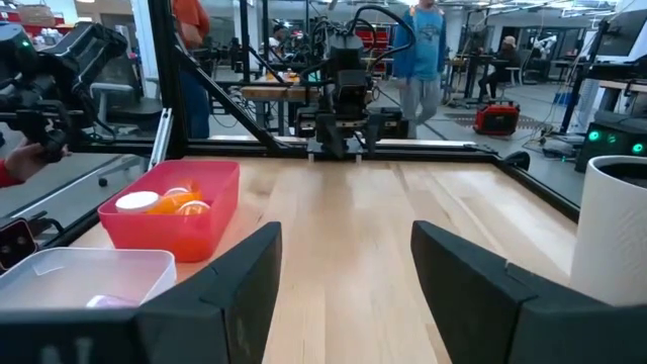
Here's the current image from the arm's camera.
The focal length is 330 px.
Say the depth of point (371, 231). About 46.6 cm
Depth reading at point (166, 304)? About 5.7 cm
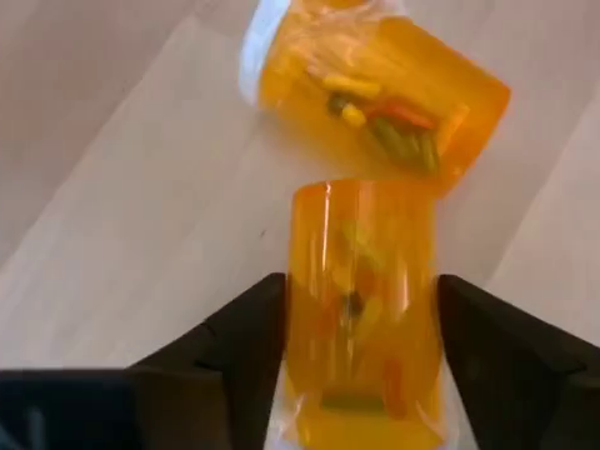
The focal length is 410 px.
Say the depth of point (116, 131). About 14.0 cm
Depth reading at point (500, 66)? About 13.3 cm
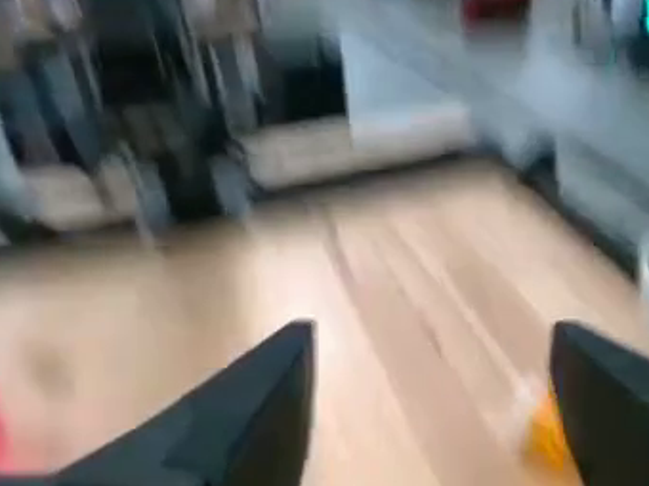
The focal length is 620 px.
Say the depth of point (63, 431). About 47.2 cm
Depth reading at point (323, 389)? About 47.4 cm
